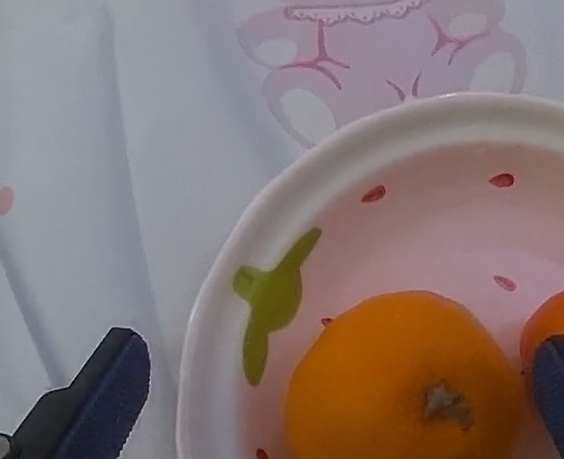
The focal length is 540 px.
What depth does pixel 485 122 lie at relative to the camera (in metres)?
0.170

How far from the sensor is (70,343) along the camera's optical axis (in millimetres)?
157

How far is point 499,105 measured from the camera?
16.8 centimetres

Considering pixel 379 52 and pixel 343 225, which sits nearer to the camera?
pixel 343 225

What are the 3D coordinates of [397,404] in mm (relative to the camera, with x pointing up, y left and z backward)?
(-39, -24, -111)

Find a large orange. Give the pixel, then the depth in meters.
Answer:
(402,407), 0.111 meters

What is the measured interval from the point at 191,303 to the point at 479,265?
0.312ft

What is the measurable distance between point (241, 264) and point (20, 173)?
9.0 cm

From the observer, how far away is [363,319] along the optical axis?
128 mm

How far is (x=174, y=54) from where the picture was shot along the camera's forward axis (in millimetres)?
194

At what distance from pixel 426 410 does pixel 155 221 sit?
104 mm

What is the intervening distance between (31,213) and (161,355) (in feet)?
0.222

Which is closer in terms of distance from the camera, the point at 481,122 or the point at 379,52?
the point at 481,122

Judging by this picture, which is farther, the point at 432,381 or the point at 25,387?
the point at 25,387

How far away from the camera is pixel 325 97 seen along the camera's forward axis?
194mm

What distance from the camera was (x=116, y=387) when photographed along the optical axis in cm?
10.2

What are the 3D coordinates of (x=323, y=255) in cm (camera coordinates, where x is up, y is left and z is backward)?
(-0.8, -1.3, -16.7)

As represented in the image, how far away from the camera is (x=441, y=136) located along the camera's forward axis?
17.1 cm
